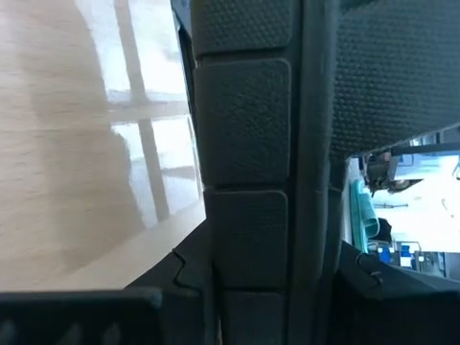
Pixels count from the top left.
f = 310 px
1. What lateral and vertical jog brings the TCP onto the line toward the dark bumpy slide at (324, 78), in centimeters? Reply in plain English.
Lining up the fingers on the dark bumpy slide at (324, 78) means moving them 0.7 cm to the right and 5.3 cm up.
